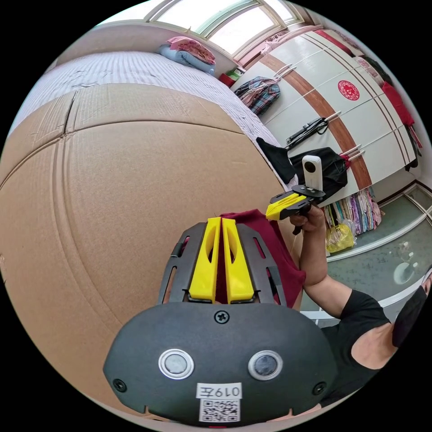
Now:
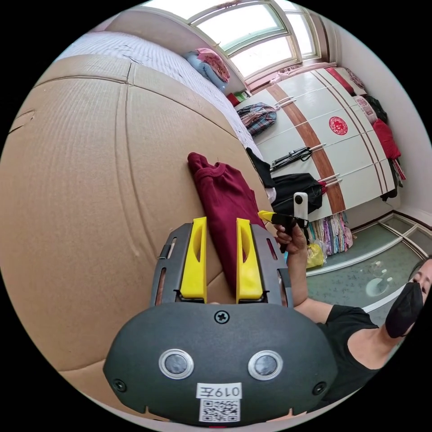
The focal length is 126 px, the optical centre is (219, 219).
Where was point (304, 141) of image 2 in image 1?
[317, 111]
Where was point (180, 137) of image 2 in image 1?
[157, 202]
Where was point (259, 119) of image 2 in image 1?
[262, 95]
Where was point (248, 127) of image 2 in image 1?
[251, 106]
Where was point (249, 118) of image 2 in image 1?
[250, 96]
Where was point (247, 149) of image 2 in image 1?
[257, 140]
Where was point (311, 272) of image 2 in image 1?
[341, 255]
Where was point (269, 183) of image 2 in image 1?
[290, 172]
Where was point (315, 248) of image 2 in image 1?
[344, 229]
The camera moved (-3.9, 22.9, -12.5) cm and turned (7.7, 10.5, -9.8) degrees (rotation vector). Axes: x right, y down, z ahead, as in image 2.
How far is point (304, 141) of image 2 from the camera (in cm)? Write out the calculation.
Match in image 1: (317, 111)
Lens distortion: too large to triangulate
Depth by eye: about 207.2 cm
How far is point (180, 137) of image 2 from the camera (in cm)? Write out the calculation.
Match in image 1: (157, 202)
Lens distortion: too large to triangulate
Depth by eye: about 34.1 cm
